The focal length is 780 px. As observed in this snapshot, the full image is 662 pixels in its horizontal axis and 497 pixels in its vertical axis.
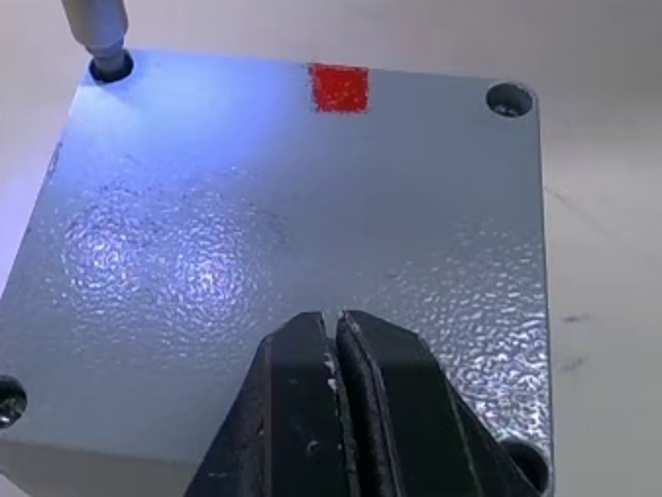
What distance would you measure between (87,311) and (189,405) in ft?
0.06

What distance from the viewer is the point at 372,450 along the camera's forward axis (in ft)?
0.23

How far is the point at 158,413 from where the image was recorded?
0.308 feet

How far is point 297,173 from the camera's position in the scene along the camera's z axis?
11.7 cm

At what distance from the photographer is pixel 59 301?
0.333 feet

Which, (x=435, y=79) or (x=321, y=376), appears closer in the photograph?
(x=321, y=376)

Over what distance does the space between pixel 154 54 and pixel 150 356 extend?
0.06 metres

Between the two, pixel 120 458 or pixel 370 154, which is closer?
pixel 120 458

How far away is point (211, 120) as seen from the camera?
0.12 m

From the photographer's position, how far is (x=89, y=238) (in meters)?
0.11

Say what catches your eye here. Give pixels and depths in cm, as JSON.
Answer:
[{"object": "lid", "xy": [260, 268], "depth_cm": 10.8}]

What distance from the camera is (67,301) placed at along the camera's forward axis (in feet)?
0.33

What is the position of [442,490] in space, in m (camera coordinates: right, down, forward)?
(0.009, 0.020, 0.064)

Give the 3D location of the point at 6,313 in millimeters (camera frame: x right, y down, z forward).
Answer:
(-44, 9, 100)

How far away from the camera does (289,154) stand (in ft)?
0.39

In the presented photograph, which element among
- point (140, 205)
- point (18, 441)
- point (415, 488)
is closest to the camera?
point (415, 488)

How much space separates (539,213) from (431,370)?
46 millimetres

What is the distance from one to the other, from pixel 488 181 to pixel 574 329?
61 millimetres
